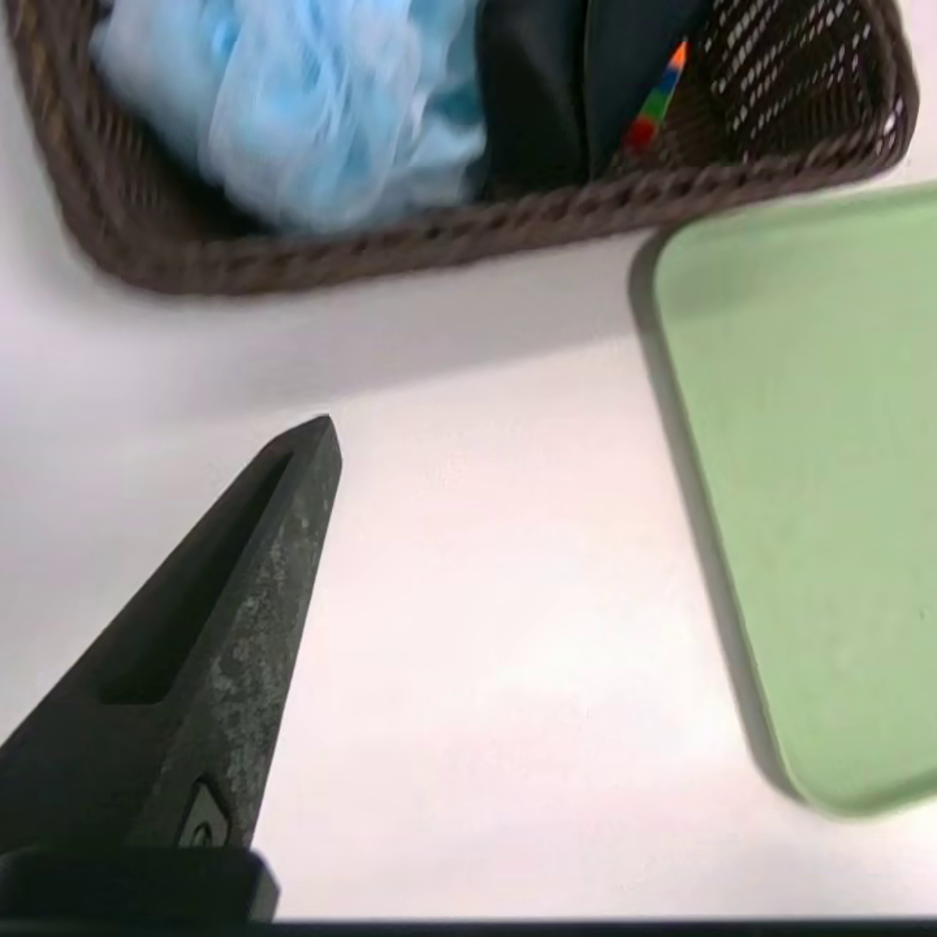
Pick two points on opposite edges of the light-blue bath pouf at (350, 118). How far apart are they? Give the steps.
True span ≈ 11.7 cm
Edges: (141, 118), (484, 118)
Span in pixels = 484 - 141 = 343 px
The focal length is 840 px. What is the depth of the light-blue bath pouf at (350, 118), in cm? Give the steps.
Depth = focal length * true span / span in pixels = 840 * 11.7 / 343 = 28.7 cm
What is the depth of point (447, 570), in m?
0.349
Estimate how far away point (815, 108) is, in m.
0.338
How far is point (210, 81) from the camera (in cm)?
27.3
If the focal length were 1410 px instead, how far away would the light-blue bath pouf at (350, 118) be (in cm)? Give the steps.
Depth = focal length * true span / span in pixels = 1410 * 11.7 / 343 = 48.1 cm
